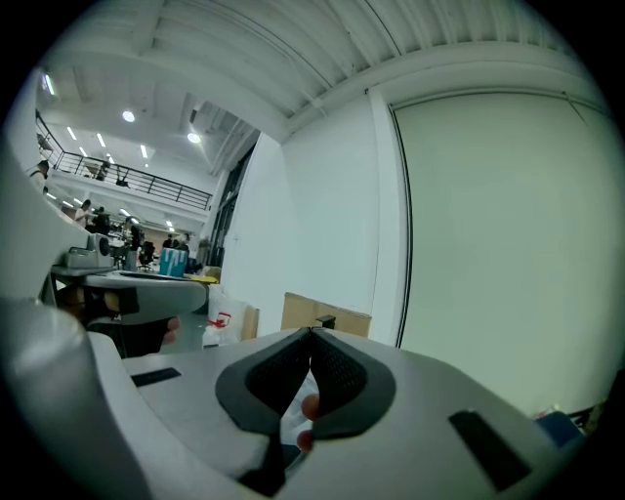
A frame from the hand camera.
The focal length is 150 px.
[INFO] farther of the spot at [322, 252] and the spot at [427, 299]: The spot at [322, 252].
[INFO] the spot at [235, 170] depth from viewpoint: 4506 mm.
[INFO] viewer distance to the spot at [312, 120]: 1310 mm.
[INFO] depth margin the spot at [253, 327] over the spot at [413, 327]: 548 mm.
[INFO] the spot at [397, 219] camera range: 594 mm.
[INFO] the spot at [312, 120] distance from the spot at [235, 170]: 4419 mm.
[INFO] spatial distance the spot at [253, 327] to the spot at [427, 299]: 1293 mm.
